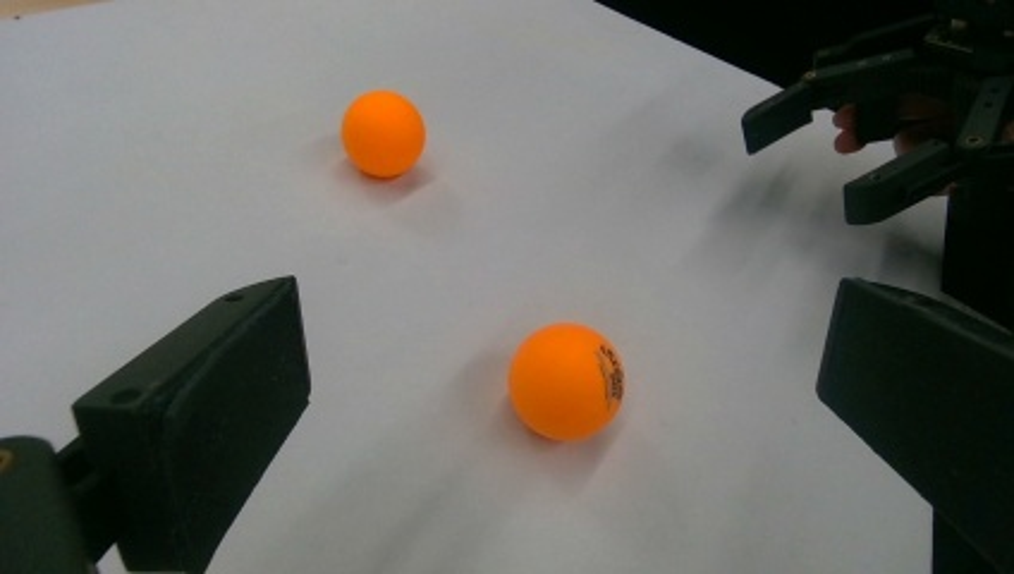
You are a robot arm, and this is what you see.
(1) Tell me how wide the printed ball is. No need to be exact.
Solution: About 0.04 metres
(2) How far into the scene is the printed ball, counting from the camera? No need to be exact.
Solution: About 0.16 metres
